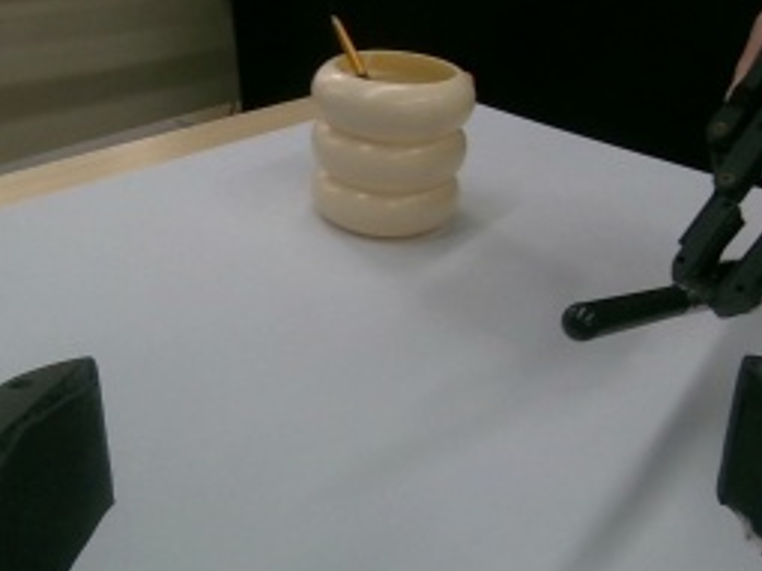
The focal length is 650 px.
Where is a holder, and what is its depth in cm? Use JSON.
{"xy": [392, 144], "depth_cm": 39.1}
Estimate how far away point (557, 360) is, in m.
0.34
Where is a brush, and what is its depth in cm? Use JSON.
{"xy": [623, 312], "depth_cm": 20.3}
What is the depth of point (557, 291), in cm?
39.0
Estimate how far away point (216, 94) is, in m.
1.83
